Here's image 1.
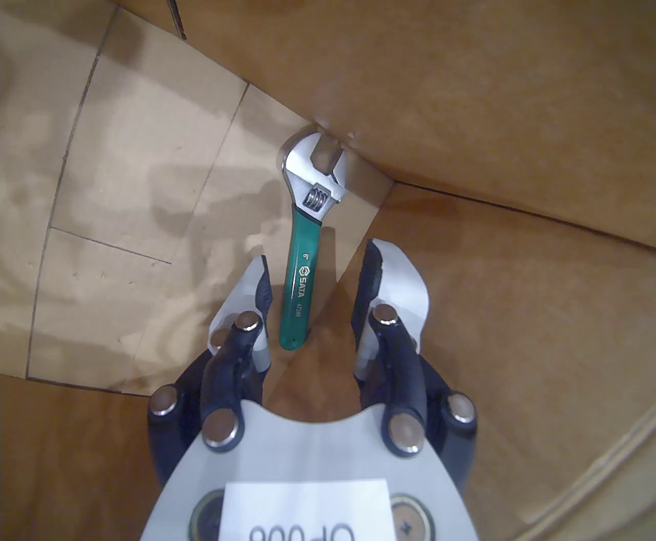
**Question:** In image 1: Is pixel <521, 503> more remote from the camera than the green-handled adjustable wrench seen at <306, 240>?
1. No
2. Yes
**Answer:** 1

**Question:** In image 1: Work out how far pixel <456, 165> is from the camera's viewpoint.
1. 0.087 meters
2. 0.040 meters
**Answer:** 1

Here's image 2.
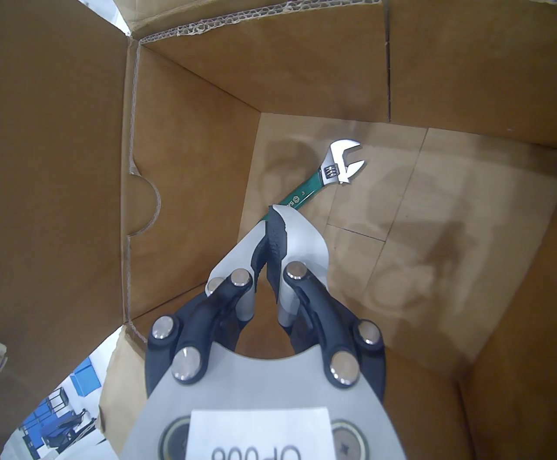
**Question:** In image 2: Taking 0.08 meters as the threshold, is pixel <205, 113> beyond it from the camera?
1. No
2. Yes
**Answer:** 2

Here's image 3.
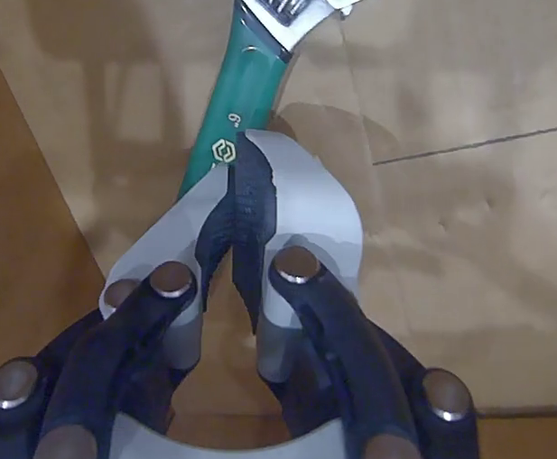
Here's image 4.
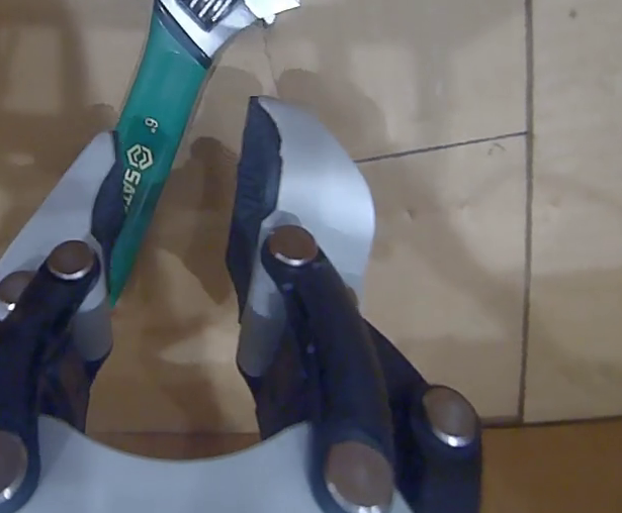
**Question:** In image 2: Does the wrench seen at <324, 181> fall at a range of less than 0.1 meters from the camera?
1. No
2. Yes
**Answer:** 1

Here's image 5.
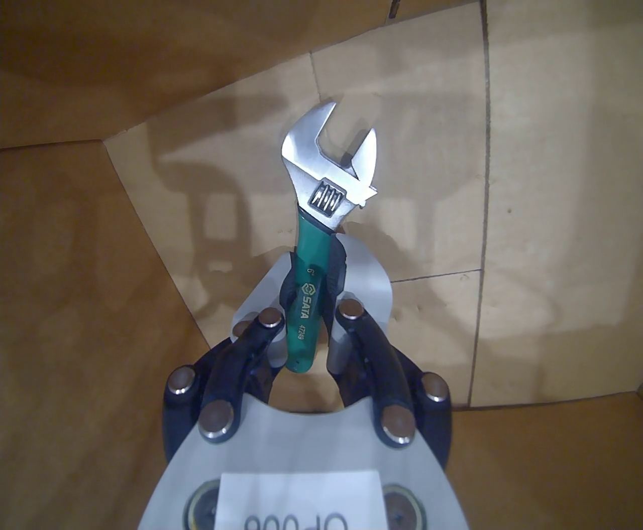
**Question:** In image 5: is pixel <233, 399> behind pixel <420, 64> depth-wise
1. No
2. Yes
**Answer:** 1

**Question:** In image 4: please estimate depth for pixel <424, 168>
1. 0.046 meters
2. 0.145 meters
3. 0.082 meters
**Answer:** 2

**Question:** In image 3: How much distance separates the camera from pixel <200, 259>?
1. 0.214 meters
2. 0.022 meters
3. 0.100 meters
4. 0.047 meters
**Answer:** 3

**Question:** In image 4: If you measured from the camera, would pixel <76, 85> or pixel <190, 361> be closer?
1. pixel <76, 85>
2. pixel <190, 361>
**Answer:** 1

